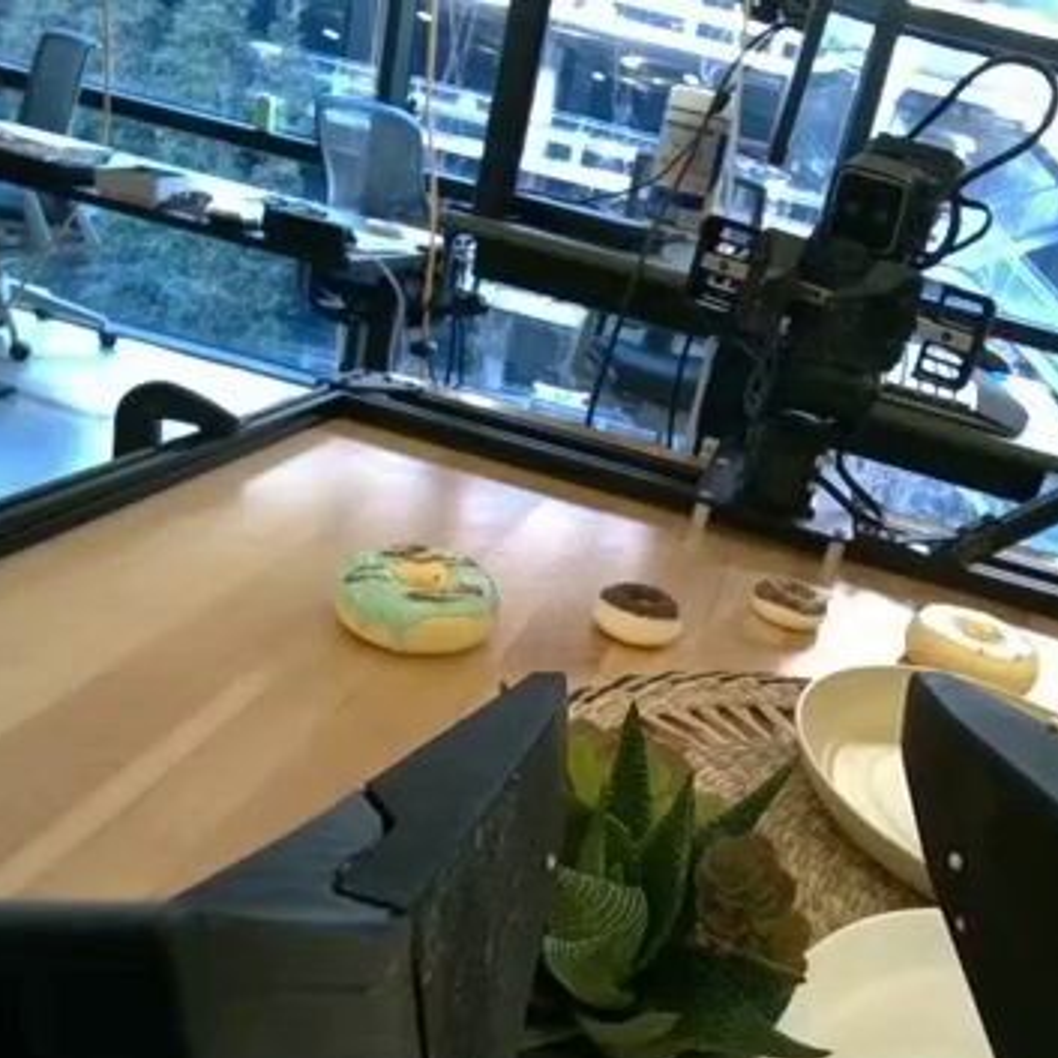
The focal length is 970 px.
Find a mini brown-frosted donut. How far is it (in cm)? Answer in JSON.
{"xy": [789, 603], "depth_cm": 63.3}
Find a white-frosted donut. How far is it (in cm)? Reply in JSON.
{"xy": [963, 642], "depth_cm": 57.9}
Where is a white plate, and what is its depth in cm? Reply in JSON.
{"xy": [882, 1002], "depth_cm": 31.1}
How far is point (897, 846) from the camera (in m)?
0.382
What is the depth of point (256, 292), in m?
3.584
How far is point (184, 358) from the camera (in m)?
3.748
